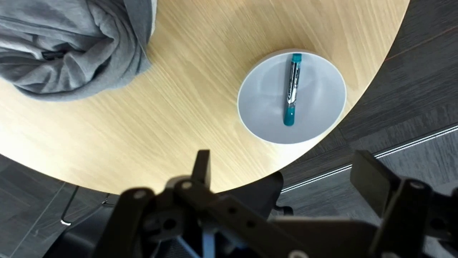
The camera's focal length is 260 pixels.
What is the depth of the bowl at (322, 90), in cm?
43.8
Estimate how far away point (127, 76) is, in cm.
42.6
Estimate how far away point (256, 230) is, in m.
0.082
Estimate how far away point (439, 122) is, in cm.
134.6
